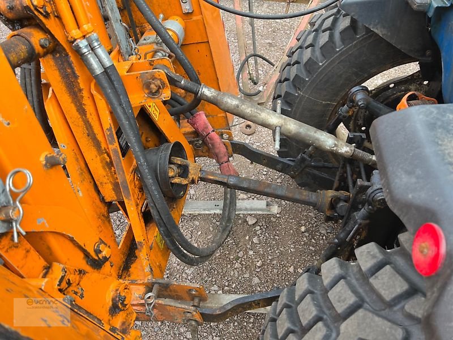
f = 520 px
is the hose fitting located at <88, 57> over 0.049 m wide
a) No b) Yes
a) No
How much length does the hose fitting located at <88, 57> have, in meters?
0.1 m
